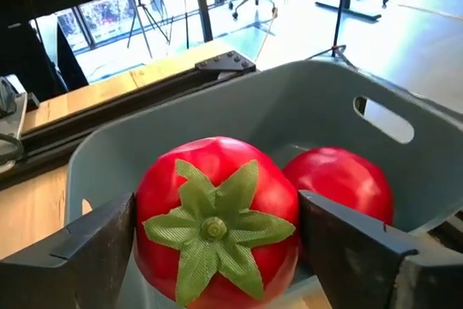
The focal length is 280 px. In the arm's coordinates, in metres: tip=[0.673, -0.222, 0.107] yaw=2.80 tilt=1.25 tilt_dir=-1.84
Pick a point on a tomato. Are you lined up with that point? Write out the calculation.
Tomato: pixel (213, 227)
Spot straight below the gripper: (220, 202)
Offset right in the picture ≈ -0.001 m
Offset up in the picture ≈ -0.021 m
Picture right, in the arm's axes = (cos(yaw), sin(yaw)) = (cos(2.80), sin(2.80)) = (-0.942, 0.335)
Picture up, in the arm's axes = (-sin(yaw), cos(yaw)) = (-0.335, -0.942)
Move = offset right · picture right + offset up · picture up = -0.001 · (-0.942, 0.335) + (-0.021) · (-0.335, -0.942) = (0.008, 0.019) m
Goal = tip + move = (0.673, -0.222) + (0.008, 0.019) = (0.681, -0.203) m
Distance to move = √(0.008² + 0.019²) = 0.021 m
Lined up (within 0.02 m)? 0.021 ≥ 0.02, so no
